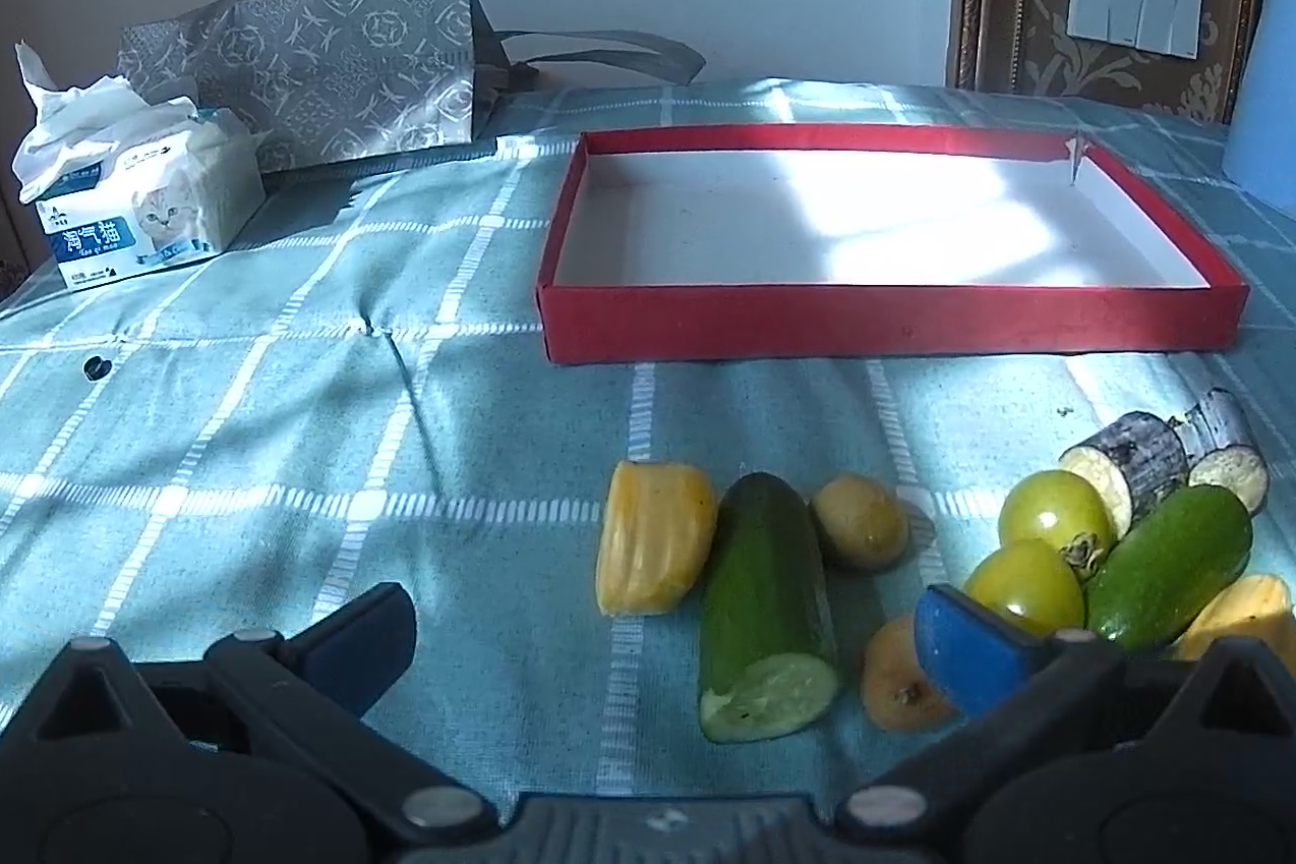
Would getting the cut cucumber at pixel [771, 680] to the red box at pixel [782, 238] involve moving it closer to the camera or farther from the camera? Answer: Farther.
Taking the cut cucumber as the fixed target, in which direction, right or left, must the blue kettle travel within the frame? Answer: Left.
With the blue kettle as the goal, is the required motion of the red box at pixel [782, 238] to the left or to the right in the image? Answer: Right.
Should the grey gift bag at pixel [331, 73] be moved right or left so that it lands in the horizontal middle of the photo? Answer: Right.
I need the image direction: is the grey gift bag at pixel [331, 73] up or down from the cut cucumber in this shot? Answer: Up.
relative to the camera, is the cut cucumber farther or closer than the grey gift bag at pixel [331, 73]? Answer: Closer.
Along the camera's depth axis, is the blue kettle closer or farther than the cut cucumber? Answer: Farther.
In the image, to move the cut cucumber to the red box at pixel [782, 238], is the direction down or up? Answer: Up.
